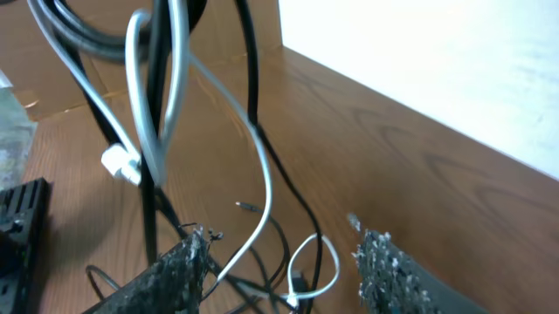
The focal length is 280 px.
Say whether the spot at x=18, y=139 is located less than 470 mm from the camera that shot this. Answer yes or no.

No

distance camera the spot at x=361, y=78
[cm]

Close to 72.9 cm.

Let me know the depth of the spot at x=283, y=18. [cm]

The spot at x=283, y=18 sits about 96.5 cm away.

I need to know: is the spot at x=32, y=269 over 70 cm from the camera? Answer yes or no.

No

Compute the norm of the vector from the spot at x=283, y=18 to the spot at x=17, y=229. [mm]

Approximately 895 mm.

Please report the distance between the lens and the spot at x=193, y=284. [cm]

Roughly 7.8 cm.

